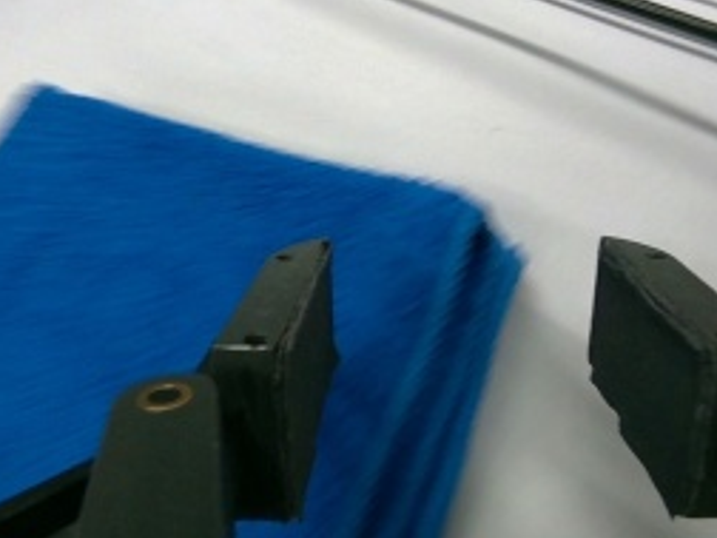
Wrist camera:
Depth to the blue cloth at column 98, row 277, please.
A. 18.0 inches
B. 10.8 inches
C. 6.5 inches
C. 6.5 inches
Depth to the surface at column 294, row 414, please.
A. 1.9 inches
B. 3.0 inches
B. 3.0 inches
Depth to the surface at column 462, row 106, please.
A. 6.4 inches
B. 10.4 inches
A. 6.4 inches
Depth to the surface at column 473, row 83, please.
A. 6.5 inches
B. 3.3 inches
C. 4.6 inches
A. 6.5 inches
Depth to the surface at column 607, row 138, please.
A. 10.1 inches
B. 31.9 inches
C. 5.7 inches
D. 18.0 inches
C. 5.7 inches
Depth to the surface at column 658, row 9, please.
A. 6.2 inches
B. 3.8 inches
A. 6.2 inches
